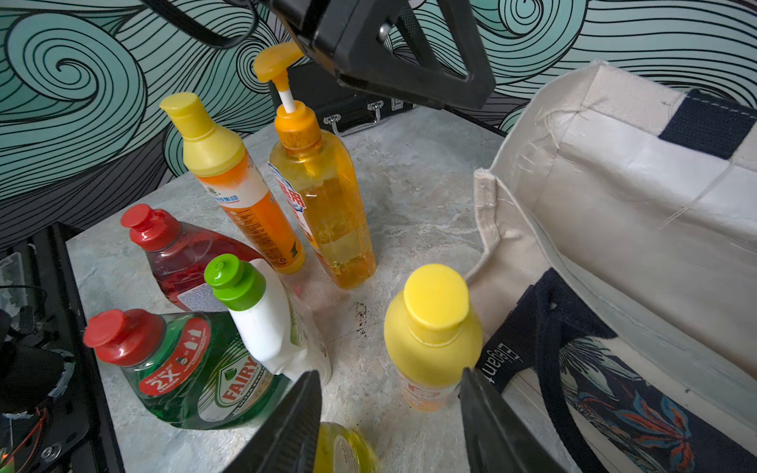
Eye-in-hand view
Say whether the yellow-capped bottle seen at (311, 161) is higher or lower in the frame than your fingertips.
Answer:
Higher.
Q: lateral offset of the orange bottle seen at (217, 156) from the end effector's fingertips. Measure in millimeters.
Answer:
153 to the left
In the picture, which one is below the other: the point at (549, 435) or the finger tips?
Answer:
The point at (549, 435).
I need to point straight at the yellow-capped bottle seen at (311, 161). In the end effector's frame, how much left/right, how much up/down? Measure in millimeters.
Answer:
67 to the left / 37 up
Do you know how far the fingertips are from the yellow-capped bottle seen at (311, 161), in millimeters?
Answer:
189
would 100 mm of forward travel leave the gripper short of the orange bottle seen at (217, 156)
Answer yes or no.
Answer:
Yes.
